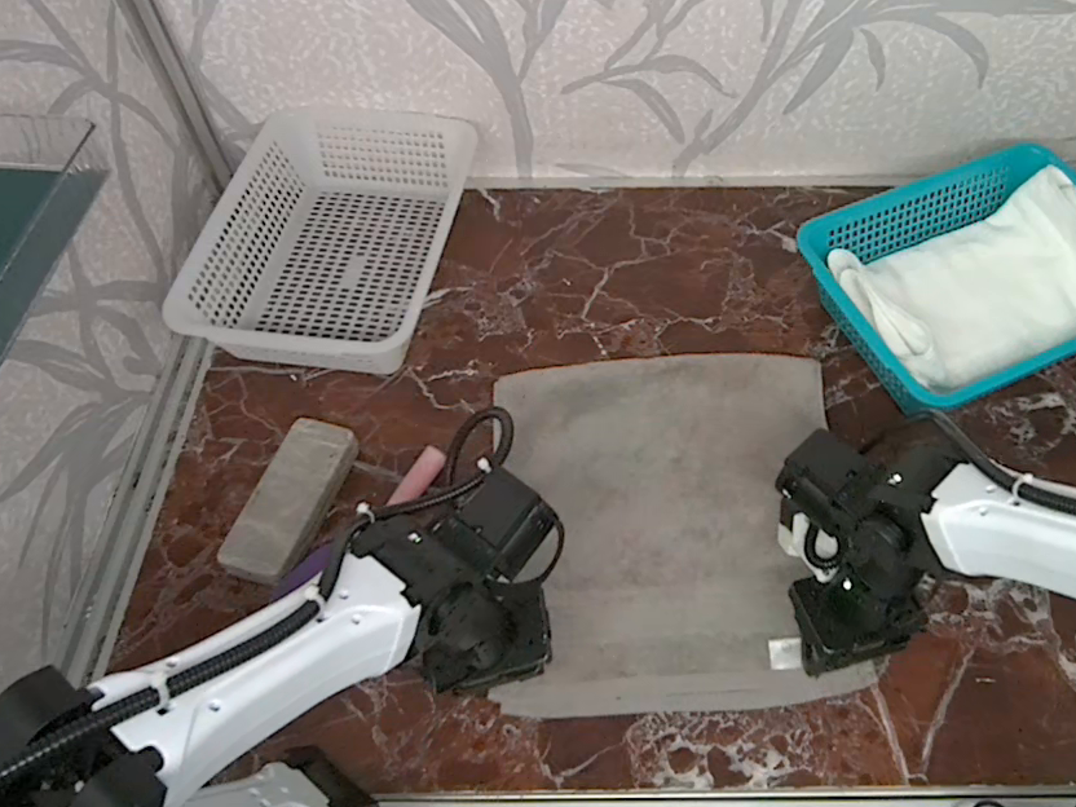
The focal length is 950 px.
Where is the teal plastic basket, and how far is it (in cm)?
(933, 204), 112.9 cm
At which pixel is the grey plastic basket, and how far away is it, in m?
(334, 225), 1.204 m
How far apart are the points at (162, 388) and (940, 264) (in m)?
0.922
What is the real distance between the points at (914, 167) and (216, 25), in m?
0.893
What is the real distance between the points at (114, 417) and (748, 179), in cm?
81.3
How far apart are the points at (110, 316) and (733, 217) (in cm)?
72.8
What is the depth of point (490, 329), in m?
1.108
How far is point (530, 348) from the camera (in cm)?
108.6
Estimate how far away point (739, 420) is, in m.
1.011
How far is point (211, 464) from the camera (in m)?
0.996
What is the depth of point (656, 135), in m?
1.236
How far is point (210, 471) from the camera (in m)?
0.990
